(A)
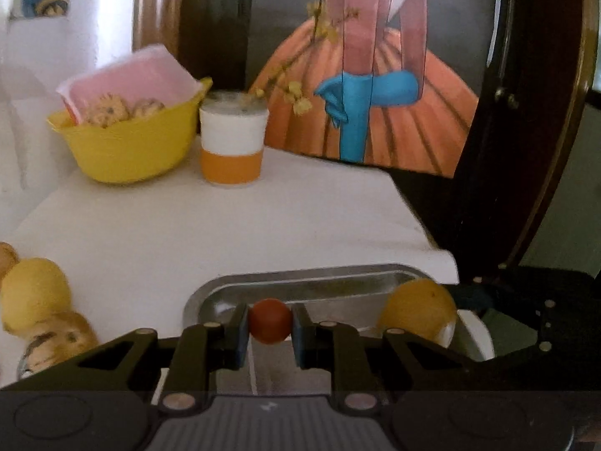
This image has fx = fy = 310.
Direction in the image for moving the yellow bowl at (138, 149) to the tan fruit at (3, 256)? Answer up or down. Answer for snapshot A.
down
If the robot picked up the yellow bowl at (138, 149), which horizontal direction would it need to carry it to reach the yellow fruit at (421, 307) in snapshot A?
right
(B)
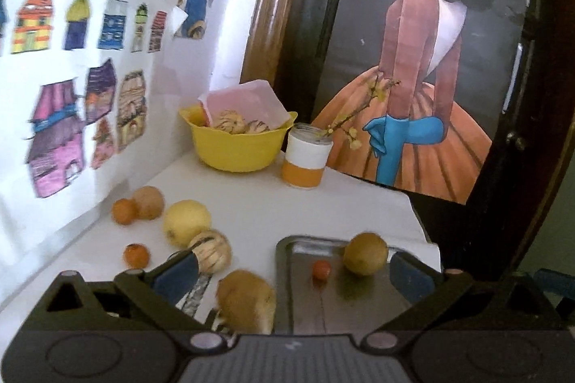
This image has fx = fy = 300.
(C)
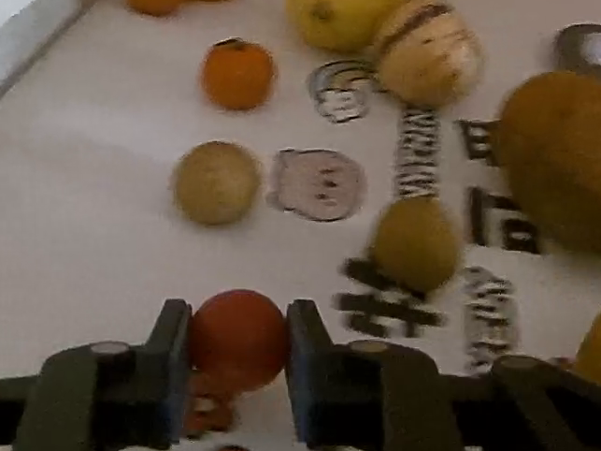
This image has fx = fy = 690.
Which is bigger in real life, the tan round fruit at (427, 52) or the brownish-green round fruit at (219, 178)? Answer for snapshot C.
tan round fruit
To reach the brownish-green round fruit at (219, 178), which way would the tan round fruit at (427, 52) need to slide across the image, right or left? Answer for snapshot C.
left
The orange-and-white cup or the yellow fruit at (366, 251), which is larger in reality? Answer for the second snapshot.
orange-and-white cup
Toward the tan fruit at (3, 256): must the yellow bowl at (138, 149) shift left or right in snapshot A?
left
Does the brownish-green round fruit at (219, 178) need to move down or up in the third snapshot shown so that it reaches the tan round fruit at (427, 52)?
up
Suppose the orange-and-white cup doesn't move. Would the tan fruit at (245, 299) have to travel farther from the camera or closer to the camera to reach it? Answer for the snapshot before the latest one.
farther
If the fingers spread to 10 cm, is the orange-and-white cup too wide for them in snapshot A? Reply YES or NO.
NO.
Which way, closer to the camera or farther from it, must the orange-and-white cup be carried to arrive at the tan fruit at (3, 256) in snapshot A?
closer
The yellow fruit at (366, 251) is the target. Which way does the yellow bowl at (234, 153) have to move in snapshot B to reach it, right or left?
right
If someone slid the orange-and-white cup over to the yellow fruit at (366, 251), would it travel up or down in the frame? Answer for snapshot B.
down
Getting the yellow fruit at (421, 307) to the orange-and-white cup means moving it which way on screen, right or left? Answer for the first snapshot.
left
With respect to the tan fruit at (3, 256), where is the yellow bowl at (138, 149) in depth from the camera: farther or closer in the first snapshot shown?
farther
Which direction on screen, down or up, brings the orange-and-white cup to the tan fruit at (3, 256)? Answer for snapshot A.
down
